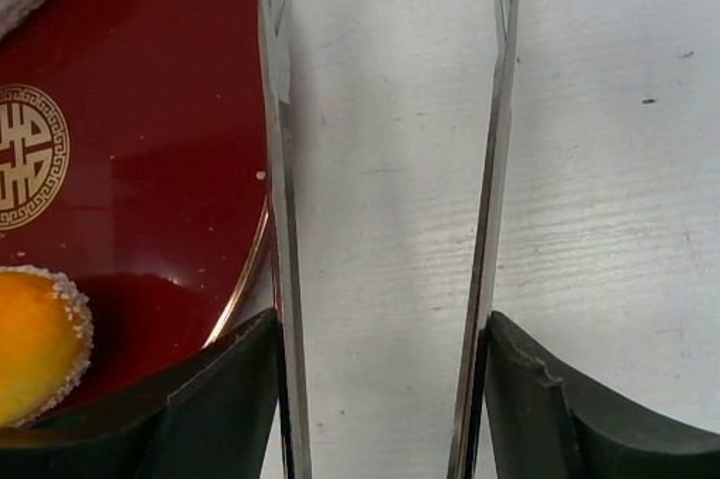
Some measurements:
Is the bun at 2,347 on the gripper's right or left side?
Left
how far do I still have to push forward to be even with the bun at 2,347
16 mm
